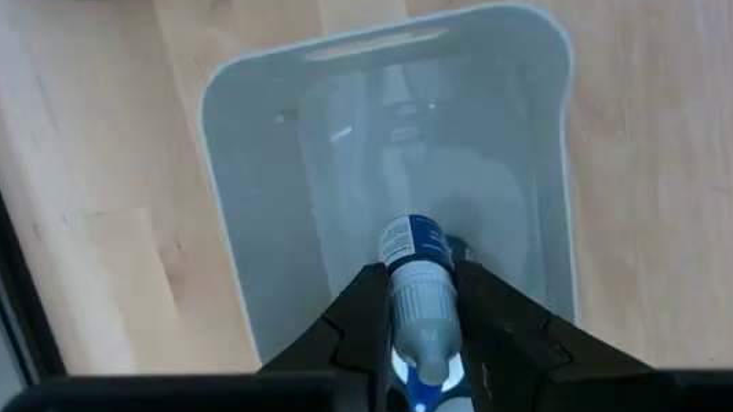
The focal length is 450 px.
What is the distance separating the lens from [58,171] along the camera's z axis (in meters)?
0.293

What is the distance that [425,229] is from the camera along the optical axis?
4.35 inches

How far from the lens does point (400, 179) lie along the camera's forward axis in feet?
0.788

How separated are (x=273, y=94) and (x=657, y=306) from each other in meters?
0.223

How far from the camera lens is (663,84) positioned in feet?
0.661

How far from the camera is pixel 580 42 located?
0.205 m

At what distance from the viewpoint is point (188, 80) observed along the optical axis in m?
0.256

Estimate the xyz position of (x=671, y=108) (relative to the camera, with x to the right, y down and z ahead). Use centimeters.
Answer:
(14.3, -4.6, 20.3)

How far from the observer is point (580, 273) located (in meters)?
0.233

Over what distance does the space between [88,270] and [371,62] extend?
24.1 centimetres

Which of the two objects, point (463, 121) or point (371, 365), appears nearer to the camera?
point (371, 365)

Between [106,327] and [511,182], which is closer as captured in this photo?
[511,182]

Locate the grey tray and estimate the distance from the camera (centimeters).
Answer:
(255, 150), 20.1 centimeters

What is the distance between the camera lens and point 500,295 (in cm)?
8.4

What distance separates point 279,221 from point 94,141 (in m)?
0.151

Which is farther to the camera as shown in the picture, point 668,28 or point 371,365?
point 668,28

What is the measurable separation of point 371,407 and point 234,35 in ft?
0.752

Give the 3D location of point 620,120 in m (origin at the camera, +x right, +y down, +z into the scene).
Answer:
(0.122, -0.041, 0.210)
